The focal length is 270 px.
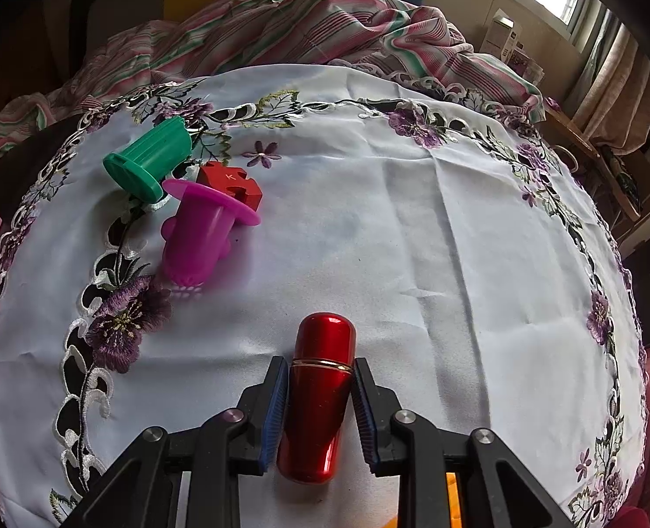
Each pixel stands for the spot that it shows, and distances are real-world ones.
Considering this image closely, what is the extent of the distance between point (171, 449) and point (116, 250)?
0.136 meters

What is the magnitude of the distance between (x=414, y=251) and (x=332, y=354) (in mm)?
89

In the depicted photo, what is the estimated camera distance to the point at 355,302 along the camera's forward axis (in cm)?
13.8

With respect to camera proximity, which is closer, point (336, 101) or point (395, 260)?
point (395, 260)

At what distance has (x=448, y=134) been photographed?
24.3 centimetres

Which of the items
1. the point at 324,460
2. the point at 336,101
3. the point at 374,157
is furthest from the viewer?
the point at 336,101

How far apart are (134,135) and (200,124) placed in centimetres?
7.4

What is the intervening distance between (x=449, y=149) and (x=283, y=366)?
24.2 centimetres

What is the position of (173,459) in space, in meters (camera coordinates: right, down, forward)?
(-0.046, 0.058, 0.055)

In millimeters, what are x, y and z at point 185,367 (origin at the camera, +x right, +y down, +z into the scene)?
(-67, 48, 109)

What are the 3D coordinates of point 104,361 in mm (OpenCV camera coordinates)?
(-117, 48, 100)

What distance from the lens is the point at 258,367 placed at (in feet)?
0.377

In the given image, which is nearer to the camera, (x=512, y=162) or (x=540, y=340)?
(x=540, y=340)

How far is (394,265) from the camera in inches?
6.03

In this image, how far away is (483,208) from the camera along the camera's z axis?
0.191 metres

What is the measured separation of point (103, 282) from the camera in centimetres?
12.3

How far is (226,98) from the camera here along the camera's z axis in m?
0.230

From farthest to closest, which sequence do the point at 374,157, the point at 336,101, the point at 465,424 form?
the point at 336,101
the point at 374,157
the point at 465,424

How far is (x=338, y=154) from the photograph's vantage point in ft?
0.640

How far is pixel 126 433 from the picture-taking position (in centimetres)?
8.4

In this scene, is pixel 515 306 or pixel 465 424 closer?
pixel 465 424

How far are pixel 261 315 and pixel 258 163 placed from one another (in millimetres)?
115

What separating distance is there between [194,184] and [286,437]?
11.7 cm
